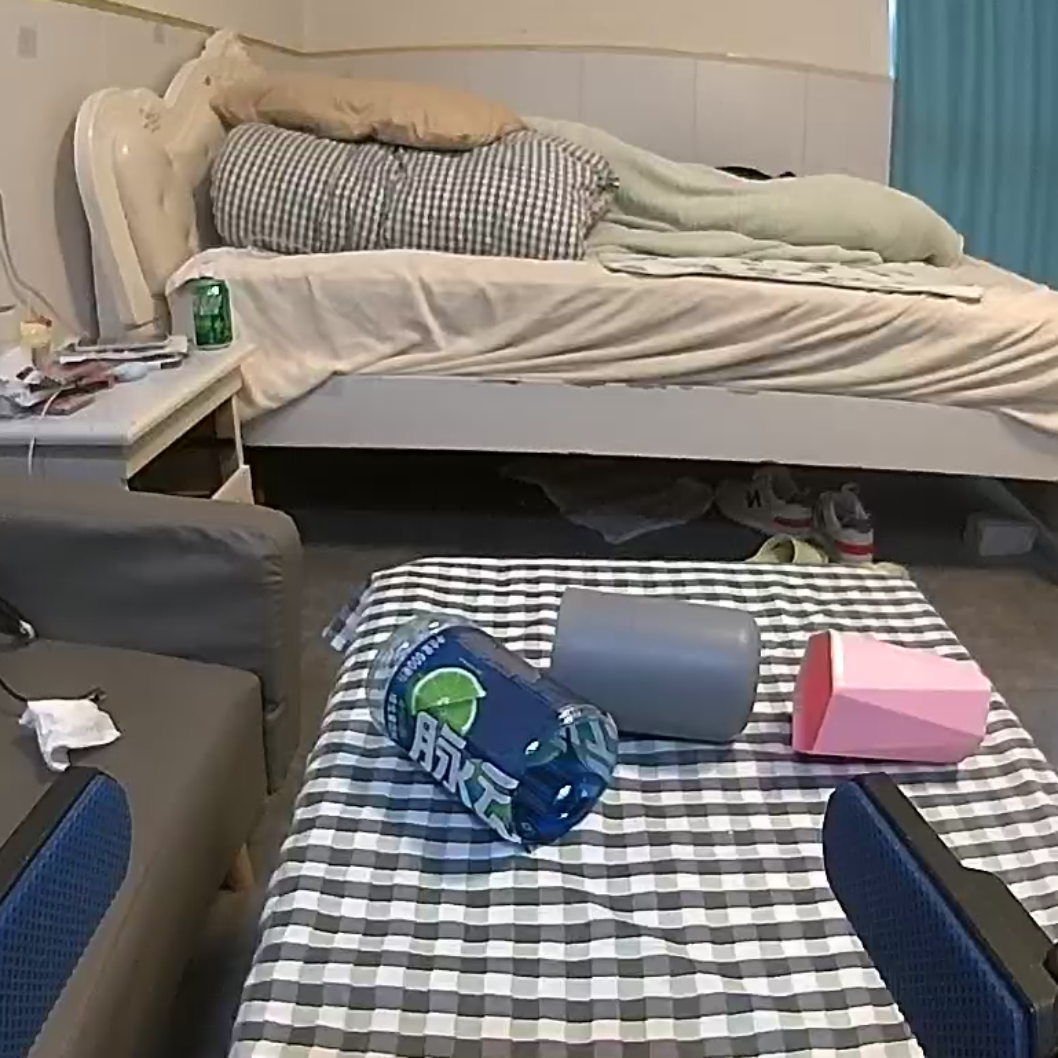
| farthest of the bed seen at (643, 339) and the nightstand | bed |
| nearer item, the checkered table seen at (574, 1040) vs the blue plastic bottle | checkered table |
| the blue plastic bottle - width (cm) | 6.8 |
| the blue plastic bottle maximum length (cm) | 12.2 |
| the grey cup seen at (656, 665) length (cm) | 10.4 |
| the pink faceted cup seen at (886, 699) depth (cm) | 37.1 |
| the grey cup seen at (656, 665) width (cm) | 7.0 |
